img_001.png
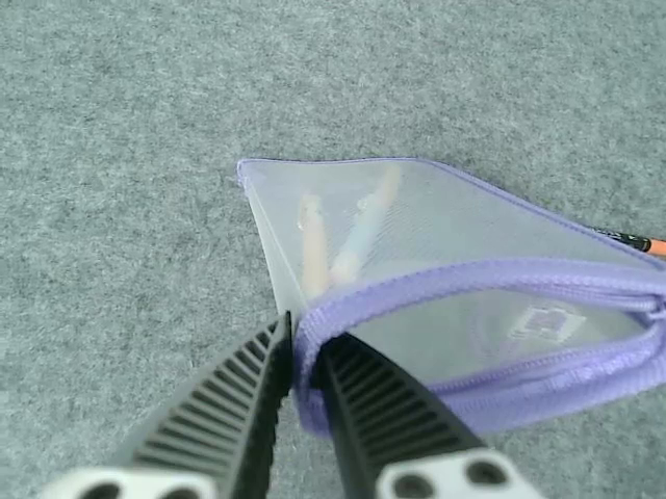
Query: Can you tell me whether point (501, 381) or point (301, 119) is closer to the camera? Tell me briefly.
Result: It's point (501, 381).
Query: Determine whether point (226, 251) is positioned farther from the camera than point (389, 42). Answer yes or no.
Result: no
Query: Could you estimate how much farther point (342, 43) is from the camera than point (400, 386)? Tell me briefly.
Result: The gap is 23.7 centimetres.
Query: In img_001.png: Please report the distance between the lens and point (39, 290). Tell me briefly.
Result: Its depth is about 27.4 centimetres.
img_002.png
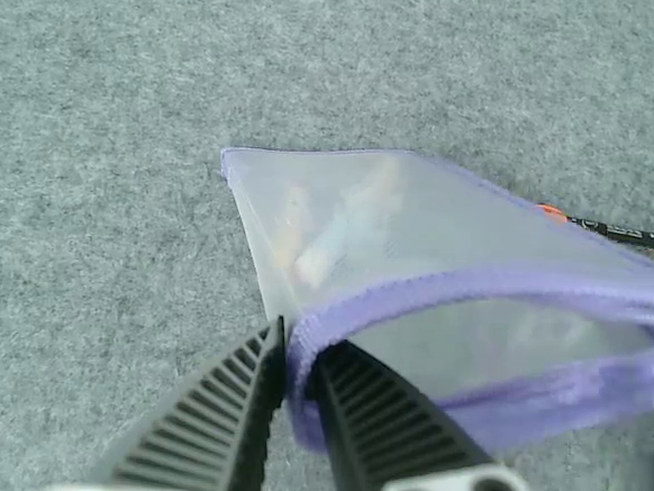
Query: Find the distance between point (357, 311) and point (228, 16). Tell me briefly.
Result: Straight line: 27.9 centimetres.
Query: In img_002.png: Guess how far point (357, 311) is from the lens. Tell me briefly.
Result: Looks like 11.1 centimetres.
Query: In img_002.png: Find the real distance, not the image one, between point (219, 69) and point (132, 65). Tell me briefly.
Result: Estimated: 5.2 centimetres.
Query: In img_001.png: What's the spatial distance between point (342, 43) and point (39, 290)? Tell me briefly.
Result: roughly 25.5 centimetres
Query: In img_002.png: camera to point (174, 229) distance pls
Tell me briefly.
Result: It's about 29.3 centimetres away.
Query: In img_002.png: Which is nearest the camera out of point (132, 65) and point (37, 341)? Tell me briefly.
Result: Point (37, 341).
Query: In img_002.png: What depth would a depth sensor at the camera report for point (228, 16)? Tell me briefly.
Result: Point (228, 16) sits about 32.8 centimetres away.
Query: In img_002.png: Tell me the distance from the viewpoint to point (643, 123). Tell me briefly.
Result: The depth is 35.6 centimetres.
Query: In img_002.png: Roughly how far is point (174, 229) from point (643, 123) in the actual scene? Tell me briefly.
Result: My estimate is 32.4 centimetres.
